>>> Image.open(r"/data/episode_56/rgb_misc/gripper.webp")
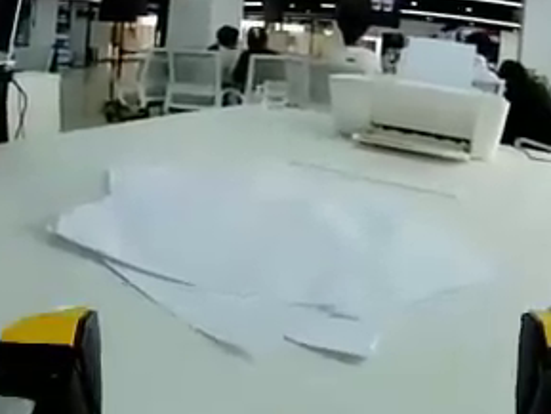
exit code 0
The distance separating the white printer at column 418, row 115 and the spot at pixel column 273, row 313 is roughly 71.5 cm.
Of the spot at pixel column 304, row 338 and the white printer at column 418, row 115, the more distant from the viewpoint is the white printer at column 418, row 115.
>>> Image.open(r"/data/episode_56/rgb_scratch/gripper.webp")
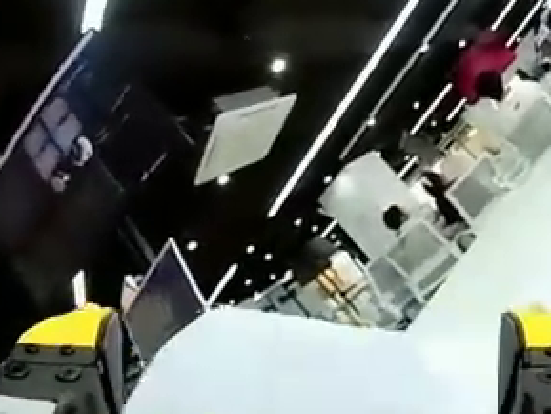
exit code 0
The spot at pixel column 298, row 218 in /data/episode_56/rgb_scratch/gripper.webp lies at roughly 581.2 cm from the camera.
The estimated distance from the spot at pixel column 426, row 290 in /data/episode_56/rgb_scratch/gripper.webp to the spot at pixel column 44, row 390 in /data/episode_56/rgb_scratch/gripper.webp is 314.7 cm.
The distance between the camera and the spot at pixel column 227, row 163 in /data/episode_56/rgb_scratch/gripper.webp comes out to 377.1 cm.
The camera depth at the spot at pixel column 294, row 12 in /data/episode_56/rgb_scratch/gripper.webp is 302.6 cm.
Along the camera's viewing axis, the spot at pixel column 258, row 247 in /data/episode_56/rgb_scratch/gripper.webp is 560.8 cm out.
